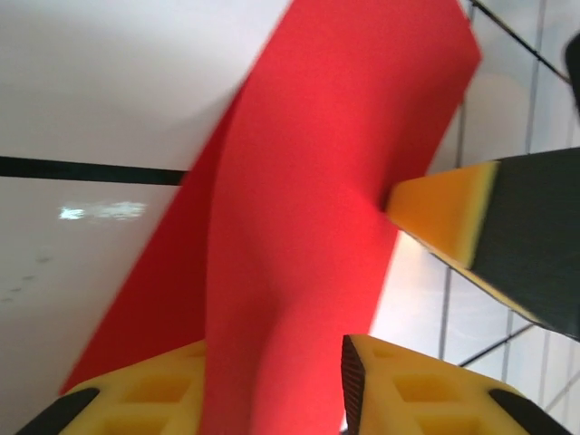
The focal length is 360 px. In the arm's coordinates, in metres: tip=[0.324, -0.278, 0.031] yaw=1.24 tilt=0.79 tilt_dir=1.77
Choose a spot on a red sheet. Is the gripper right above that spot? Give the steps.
Red sheet: pixel (351, 95)
Spot straight below the gripper: (247, 326)
Offset right in the picture ≈ 0.045 m
Offset up in the picture ≈ 0.076 m
Picture right, in the arm's axes = (cos(yaw), sin(yaw)) = (cos(1.24), sin(1.24)) = (0.325, 0.946)
Picture up, in the arm's axes = (-sin(yaw), cos(yaw)) = (-0.946, 0.325)
Move = offset right × picture right + offset up × picture up = 0.045 × (0.325, 0.946) + 0.076 × (-0.946, 0.325) = (-0.057, 0.067) m
New position = tip + move = (0.324, -0.278) + (-0.057, 0.067) = (0.267, -0.211) m
Length of the move = √((-0.057)² + 0.067²) = 0.088 m
Lined up (within 0.02 m)? 0.088 ≥ 0.02, so no
